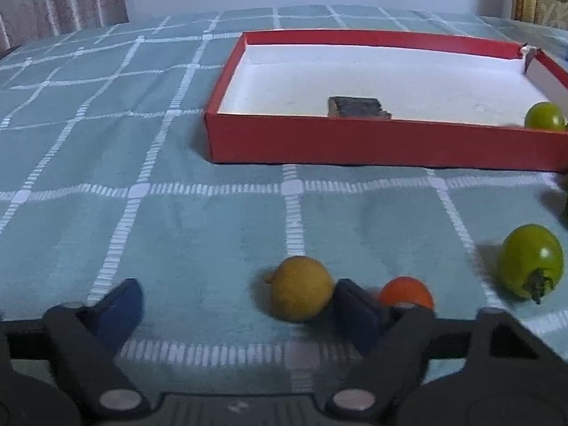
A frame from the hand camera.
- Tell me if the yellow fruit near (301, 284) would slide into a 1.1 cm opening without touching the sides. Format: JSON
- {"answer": false}
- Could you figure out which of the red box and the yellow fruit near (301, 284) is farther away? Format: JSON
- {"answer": "red box"}
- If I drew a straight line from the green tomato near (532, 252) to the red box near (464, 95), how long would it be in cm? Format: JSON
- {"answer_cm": 21.2}
